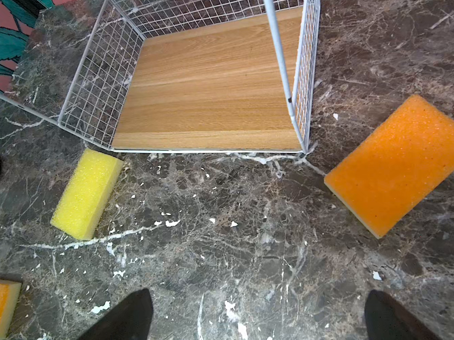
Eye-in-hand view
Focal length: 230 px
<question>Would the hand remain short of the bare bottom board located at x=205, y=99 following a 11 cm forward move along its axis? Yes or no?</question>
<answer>Yes</answer>
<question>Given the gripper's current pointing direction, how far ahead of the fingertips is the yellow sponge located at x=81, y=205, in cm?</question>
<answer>21.4 cm</answer>
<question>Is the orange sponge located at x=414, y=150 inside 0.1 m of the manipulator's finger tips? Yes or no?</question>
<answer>No</answer>
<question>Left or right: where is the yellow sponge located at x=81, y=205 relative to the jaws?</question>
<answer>Left</answer>
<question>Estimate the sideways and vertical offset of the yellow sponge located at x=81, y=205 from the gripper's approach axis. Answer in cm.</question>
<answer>Left 24.7 cm / down 9.8 cm</answer>
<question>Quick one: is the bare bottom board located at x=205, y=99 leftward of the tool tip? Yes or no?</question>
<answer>Yes</answer>
